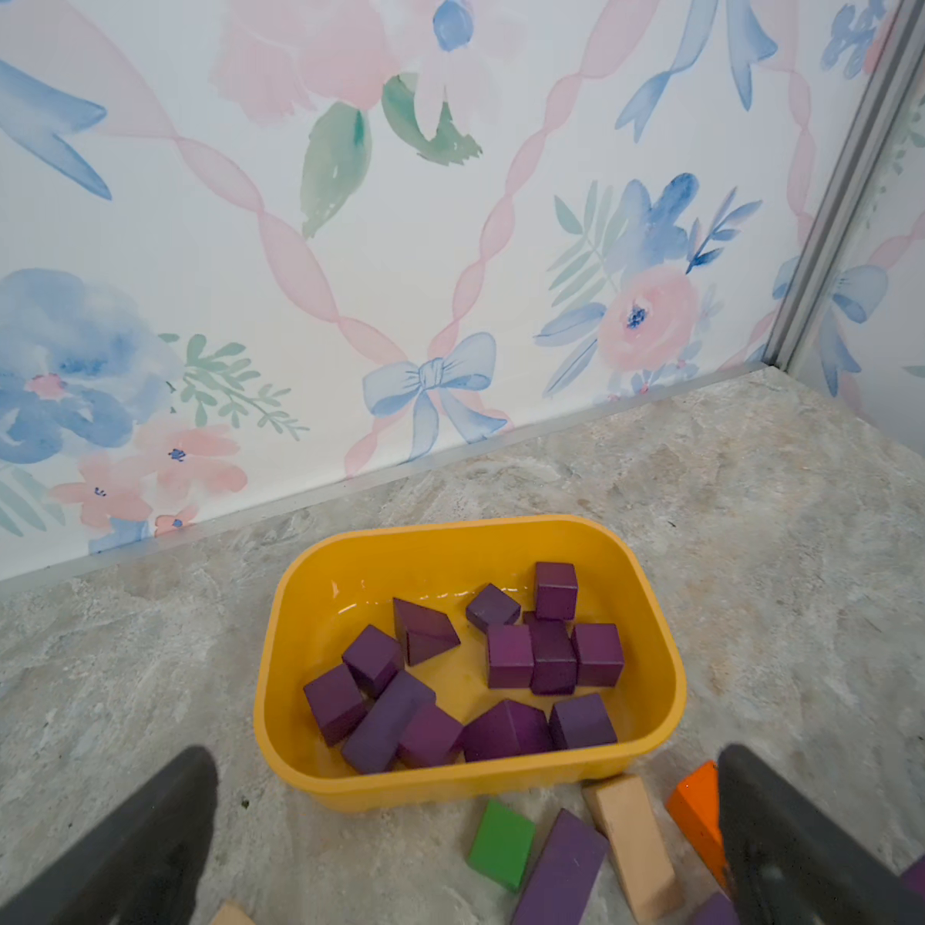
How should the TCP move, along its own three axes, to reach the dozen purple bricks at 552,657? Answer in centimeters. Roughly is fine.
6 centimetres right, 17 centimetres down, 19 centimetres forward

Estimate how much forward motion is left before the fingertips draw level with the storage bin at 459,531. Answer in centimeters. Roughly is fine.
26 centimetres

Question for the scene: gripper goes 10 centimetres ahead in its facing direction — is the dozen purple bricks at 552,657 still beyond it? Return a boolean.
true

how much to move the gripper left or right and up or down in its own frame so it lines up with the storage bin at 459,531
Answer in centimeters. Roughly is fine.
1 centimetre left, 12 centimetres down

